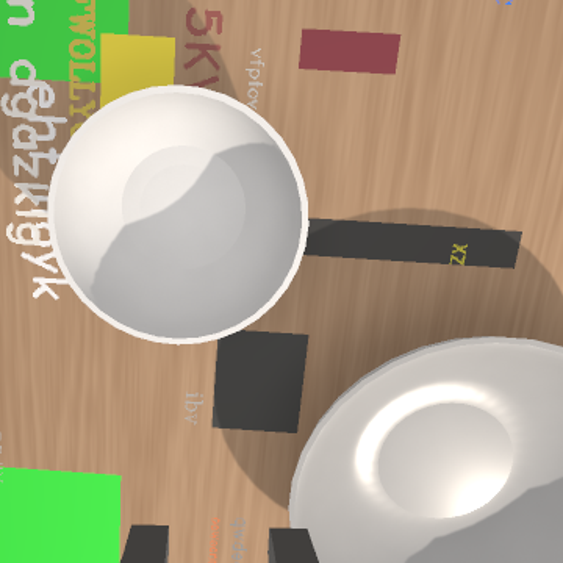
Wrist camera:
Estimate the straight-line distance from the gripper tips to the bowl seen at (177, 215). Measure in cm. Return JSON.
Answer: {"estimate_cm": 22.4}
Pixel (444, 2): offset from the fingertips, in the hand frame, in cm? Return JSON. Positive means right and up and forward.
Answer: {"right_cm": 10.9, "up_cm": 11.1, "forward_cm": 22.2}
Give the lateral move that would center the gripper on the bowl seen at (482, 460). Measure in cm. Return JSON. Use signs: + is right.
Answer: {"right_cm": 15.7}
